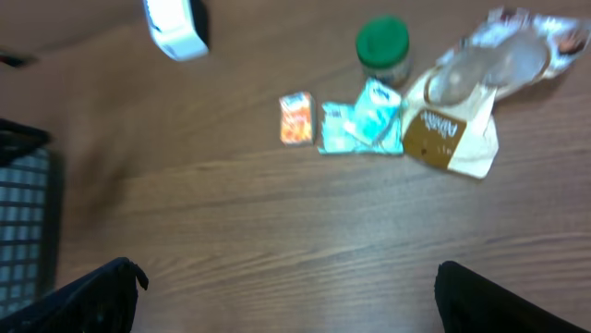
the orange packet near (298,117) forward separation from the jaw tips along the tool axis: 38 cm
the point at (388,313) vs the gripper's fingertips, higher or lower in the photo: lower
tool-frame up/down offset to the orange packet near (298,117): down: 5 cm
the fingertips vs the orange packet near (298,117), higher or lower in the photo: lower
